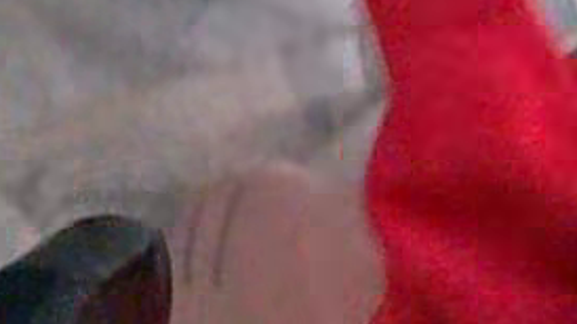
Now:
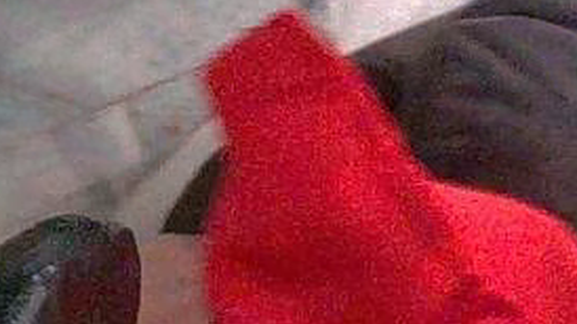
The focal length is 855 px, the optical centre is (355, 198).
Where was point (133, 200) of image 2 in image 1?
[349, 130]
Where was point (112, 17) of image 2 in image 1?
out of view
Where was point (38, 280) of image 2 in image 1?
on the gripper
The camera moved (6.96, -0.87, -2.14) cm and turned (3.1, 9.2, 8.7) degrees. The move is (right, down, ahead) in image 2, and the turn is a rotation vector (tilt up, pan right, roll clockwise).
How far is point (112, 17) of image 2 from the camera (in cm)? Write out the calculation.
Match in image 1: out of view, so can't triangulate
Estimated depth ≈ 75.8 cm
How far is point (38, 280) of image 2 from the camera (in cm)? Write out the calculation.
Match in image 1: it moves with the camera, so can't triangulate
Estimated depth ≈ 7.5 cm
